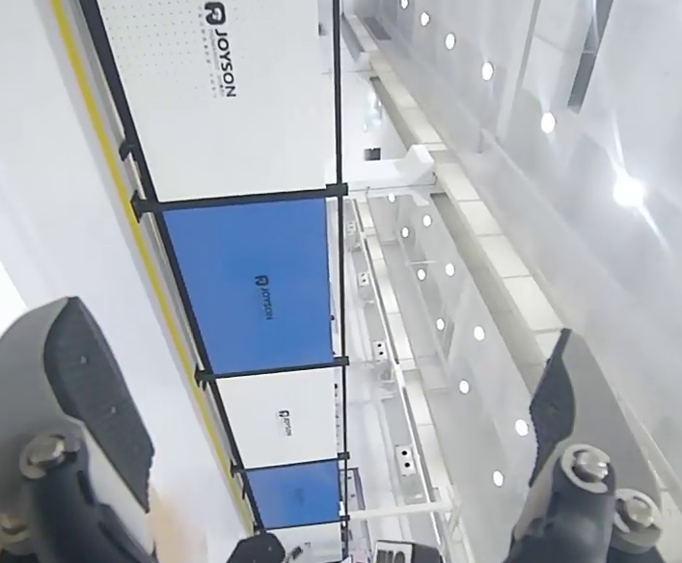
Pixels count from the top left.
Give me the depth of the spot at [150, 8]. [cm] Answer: 201.5cm or so.
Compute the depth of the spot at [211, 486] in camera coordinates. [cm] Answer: Approximately 347.6cm.
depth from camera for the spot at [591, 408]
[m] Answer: Roughly 0.093m.
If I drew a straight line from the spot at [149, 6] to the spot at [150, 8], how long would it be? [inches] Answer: It comes to 0.4in.
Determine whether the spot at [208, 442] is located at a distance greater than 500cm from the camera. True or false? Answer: false
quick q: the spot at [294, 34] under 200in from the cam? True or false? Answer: true
